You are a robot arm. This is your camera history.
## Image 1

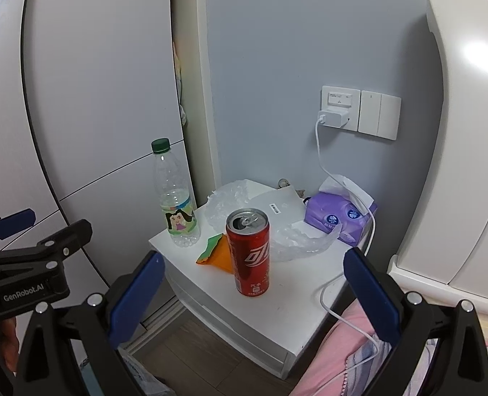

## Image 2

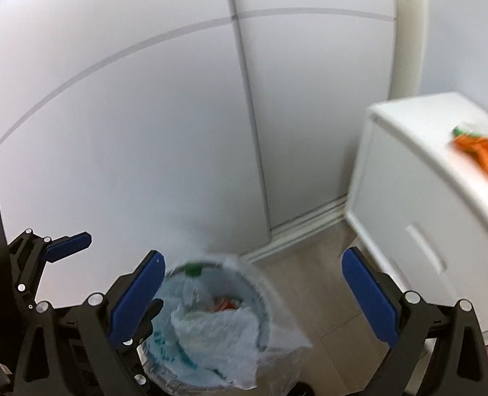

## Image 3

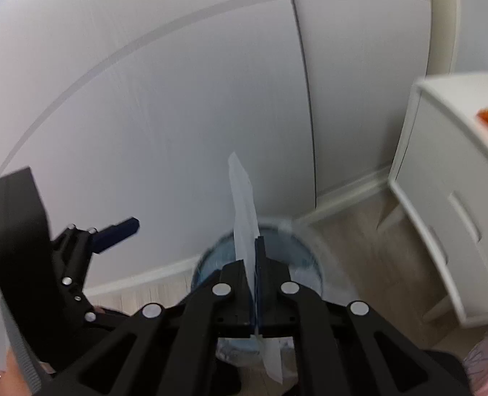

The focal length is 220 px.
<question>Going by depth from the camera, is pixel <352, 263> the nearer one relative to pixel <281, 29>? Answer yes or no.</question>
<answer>No</answer>
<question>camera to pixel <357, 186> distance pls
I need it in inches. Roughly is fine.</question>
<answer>25</answer>
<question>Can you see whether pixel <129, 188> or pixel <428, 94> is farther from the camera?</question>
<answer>pixel <129, 188></answer>
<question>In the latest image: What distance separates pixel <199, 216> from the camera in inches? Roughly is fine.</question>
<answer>20</answer>
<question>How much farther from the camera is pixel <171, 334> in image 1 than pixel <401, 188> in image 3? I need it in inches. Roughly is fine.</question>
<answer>13</answer>
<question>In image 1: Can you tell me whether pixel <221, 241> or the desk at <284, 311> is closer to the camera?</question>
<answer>desk at <284, 311></answer>
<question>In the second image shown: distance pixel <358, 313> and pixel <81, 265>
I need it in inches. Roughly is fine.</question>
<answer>30</answer>
